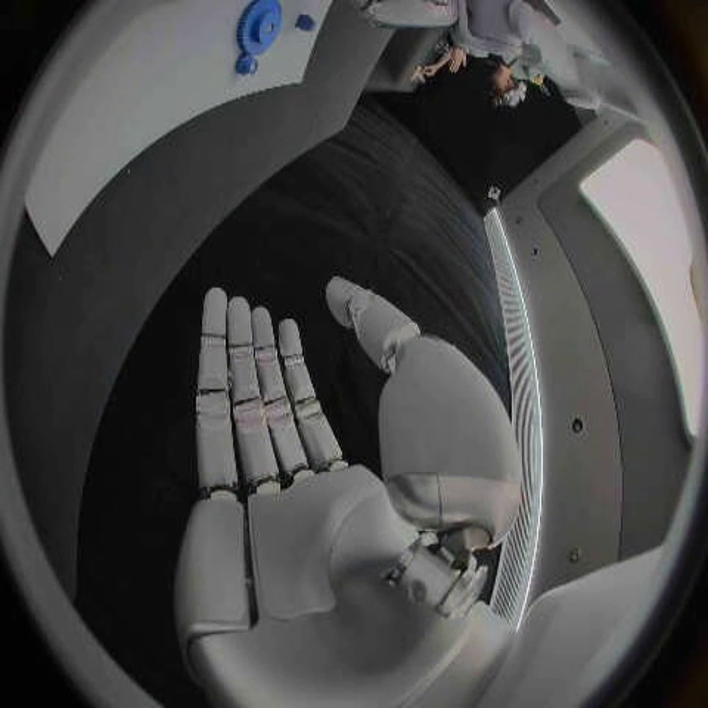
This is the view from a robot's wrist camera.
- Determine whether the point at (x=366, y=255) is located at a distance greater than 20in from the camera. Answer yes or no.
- yes
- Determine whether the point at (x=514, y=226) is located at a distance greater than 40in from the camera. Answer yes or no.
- yes
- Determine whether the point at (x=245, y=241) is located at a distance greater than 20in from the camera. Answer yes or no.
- yes
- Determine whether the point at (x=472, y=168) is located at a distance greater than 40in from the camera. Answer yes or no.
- yes
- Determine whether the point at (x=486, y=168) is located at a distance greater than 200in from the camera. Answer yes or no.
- no
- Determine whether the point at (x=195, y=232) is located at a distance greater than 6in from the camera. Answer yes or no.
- yes
